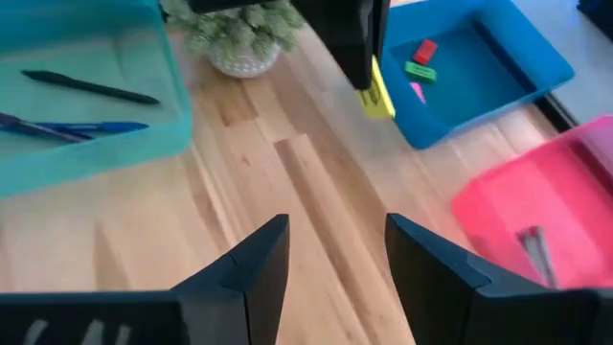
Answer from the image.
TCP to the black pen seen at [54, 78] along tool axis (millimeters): 263
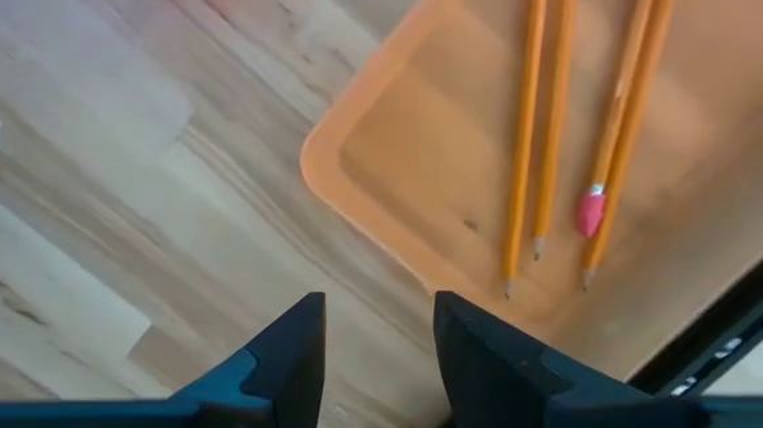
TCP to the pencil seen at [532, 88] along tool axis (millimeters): 154
